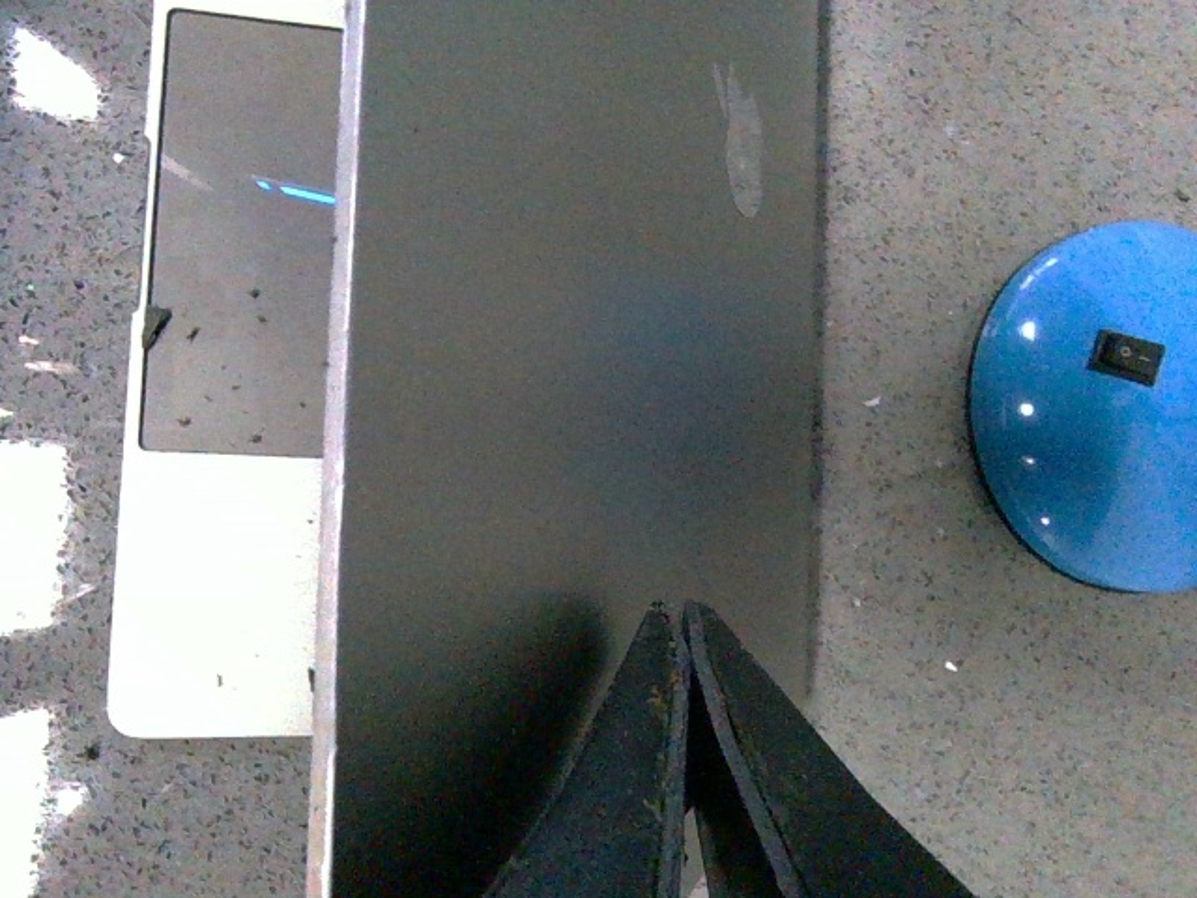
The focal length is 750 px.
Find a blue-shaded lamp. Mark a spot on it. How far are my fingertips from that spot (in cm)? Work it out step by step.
Where the fingertips would meet: at (658, 625), depth ≈ 10.0 cm
Blue-shaded lamp: at (1081, 384), depth ≈ 25.6 cm
Forward = object depth - fingertip depth = 25.6 - 10.0 = 15.6 cm
Right of the fingertips ≈ 15.9 cm
Down from the fingertips ≈ -4.8 cm
Total distance = sqrt(forward^2 + right^2 + down^2) = sqrt(15.6^2 + 15.9^2 + (-4.8)^2) = 22.8 cm
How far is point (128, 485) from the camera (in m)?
0.22
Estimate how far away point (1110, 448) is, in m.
0.26
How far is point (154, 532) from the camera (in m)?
0.22
